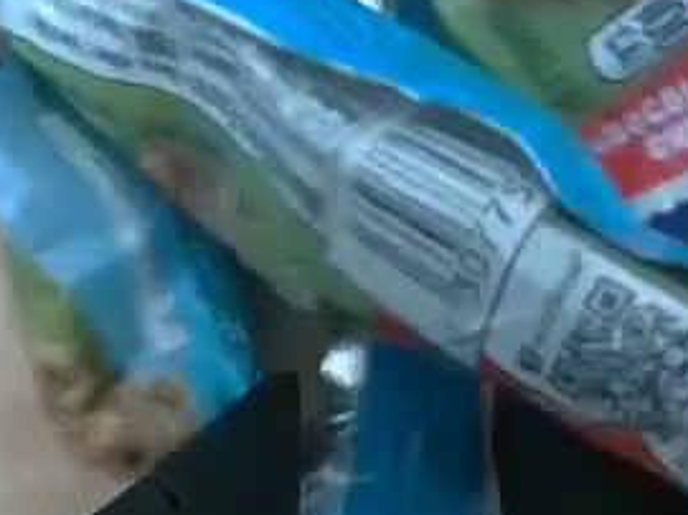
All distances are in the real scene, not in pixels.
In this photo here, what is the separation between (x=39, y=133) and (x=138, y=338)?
0.034m

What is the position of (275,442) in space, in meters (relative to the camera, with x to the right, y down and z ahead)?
(-0.007, 0.019, 0.085)

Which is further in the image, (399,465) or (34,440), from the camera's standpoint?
(34,440)

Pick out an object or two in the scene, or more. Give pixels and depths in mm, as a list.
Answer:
- wrapper (470, 260): 70 mm

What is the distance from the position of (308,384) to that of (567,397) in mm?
67

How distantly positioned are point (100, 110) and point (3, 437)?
0.070m

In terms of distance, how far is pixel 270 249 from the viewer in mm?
94

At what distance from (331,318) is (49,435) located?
0.240ft

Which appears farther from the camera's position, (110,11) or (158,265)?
(158,265)

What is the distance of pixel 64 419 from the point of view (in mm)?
115

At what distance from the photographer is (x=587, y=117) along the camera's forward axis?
89 mm

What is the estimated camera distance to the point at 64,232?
0.117 metres

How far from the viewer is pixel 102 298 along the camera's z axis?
0.381 feet

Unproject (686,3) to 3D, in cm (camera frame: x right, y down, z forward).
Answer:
(3.5, -2.6, 8.5)

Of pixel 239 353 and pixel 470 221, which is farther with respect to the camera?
pixel 239 353

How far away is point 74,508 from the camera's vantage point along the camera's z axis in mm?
141

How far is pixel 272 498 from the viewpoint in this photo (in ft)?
0.264

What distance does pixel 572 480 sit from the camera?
8.1cm
